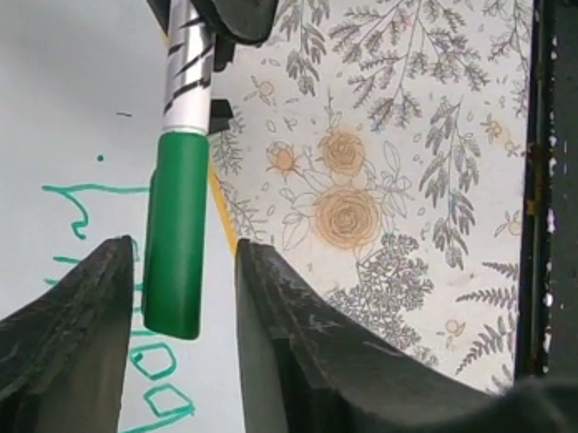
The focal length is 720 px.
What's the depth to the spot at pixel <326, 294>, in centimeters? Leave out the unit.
45.2
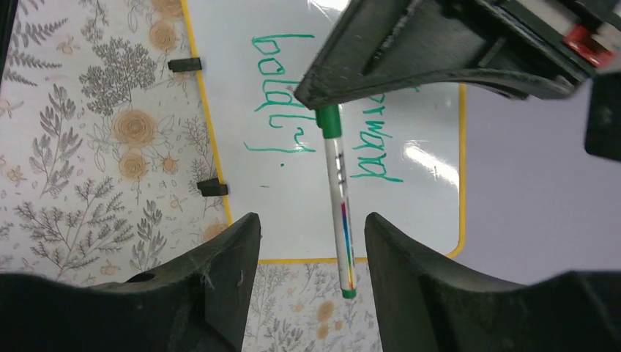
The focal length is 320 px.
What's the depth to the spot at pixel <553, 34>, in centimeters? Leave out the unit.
12.4
